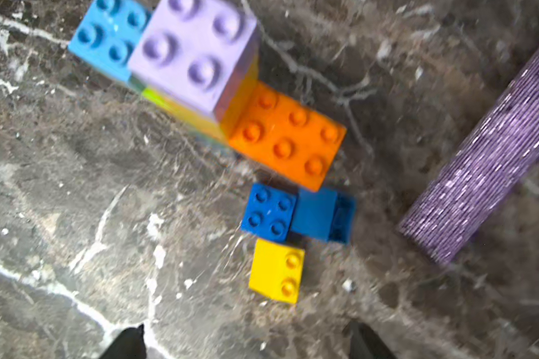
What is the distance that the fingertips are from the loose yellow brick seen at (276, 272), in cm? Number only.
13.1
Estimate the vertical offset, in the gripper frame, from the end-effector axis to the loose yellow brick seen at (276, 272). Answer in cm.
down by 7.9
